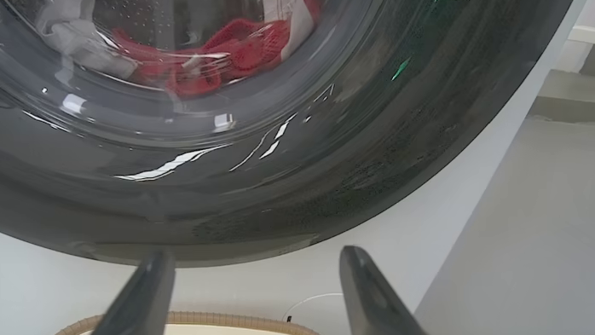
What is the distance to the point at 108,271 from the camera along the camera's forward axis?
1.294ft

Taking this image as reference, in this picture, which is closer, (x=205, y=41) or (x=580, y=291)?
(x=205, y=41)

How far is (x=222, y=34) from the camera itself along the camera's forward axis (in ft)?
1.238

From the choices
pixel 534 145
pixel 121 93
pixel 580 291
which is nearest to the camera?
pixel 121 93

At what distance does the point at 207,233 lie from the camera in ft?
1.070

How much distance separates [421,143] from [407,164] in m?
0.018

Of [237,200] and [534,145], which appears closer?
[237,200]

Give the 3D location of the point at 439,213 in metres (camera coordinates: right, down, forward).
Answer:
(0.137, 0.046, 0.407)

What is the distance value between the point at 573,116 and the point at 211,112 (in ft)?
4.564

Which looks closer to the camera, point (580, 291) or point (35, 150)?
point (35, 150)

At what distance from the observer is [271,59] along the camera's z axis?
14.51 inches

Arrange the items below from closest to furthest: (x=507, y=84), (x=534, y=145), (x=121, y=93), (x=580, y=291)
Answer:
(x=507, y=84), (x=121, y=93), (x=580, y=291), (x=534, y=145)

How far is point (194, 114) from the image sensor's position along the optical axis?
1.125 ft

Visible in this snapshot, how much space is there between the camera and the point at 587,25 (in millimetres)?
1386

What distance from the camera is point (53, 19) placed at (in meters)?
0.358

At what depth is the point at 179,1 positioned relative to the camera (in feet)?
1.201

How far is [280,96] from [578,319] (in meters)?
0.663

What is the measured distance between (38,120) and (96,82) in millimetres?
75

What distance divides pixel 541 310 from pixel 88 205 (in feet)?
2.325

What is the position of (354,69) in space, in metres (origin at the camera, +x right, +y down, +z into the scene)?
(0.038, -0.065, 0.294)

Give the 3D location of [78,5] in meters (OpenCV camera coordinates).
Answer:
(-0.191, -0.142, 0.367)

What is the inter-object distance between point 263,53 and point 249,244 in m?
0.165

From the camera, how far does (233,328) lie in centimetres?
40.1
